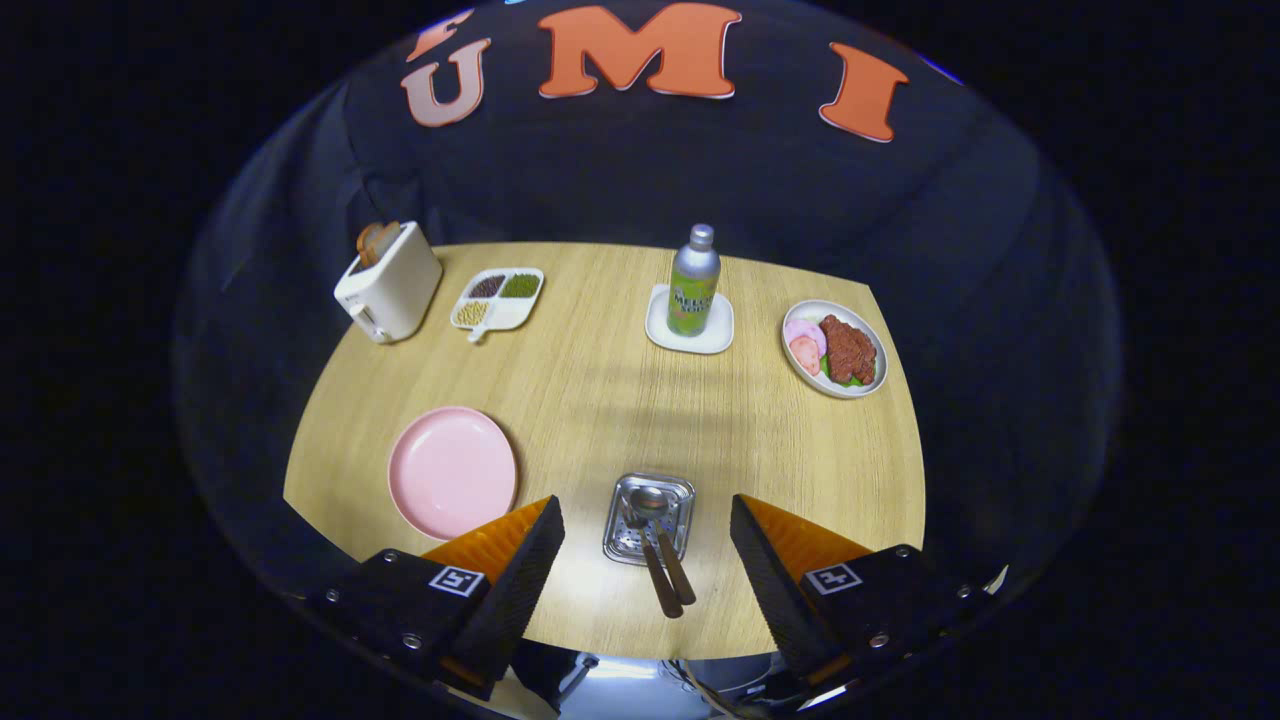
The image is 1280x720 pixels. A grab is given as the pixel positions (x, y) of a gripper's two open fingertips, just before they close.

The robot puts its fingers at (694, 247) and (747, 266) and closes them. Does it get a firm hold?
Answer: No

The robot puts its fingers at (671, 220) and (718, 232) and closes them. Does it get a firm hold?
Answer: No

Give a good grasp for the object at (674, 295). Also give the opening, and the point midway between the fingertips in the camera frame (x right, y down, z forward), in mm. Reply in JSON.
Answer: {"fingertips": [[677, 237], [727, 253]], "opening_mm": 70, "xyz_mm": [67, -184, 376]}

